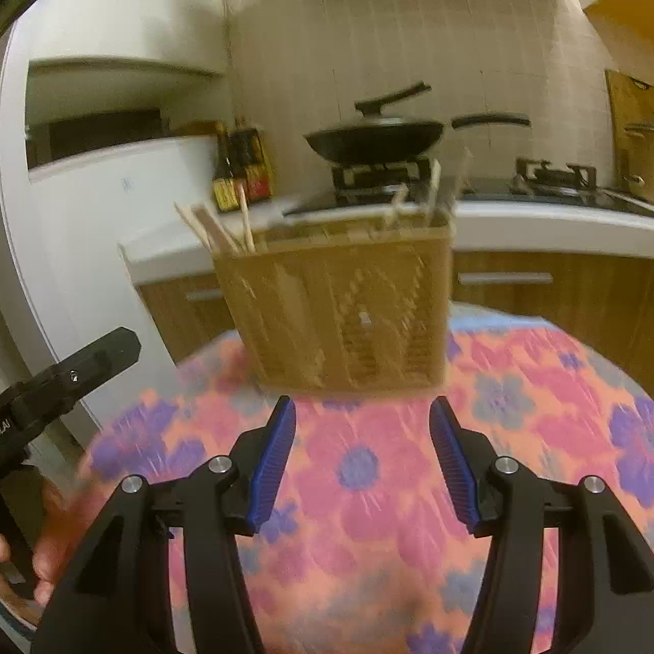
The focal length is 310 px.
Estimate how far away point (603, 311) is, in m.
0.415
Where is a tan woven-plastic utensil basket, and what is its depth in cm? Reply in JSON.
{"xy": [339, 308], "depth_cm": 22.5}
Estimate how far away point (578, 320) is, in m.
0.433
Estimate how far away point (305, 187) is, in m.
0.940
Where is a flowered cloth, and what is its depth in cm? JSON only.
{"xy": [362, 562], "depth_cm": 15.2}
